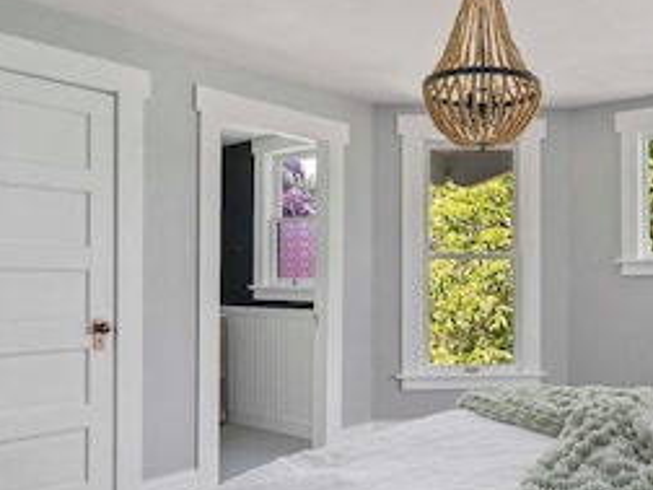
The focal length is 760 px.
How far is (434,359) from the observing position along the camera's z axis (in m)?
4.79

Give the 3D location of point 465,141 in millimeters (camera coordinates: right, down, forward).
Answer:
(430, -318, 2318)

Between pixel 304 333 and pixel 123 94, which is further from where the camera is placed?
pixel 304 333

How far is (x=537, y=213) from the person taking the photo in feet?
15.2

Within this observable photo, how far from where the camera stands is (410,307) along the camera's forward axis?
4.76 m

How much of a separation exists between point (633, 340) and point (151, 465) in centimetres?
271

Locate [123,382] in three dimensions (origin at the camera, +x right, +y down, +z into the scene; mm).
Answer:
(-869, 626, 3744)

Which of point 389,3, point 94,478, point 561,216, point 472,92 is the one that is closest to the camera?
point 472,92

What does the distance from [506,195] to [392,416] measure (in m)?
1.57

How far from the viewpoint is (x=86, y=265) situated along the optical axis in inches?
144

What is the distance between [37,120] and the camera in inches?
140

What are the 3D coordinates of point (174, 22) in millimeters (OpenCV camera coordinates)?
(-611, -960, 3596)

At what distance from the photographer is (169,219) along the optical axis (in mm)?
3954

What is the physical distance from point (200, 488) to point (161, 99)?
1909 millimetres

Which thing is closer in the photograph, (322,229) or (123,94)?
(123,94)

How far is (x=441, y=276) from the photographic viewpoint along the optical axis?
4817 mm

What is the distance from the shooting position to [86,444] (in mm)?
3663

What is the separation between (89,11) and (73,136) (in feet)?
1.72

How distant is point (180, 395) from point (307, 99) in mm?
1758

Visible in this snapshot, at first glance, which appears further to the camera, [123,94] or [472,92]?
[123,94]

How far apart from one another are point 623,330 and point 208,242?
2.42m

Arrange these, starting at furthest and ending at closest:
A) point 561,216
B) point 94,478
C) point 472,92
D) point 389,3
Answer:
point 561,216
point 94,478
point 389,3
point 472,92

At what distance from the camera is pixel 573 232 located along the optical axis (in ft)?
15.2
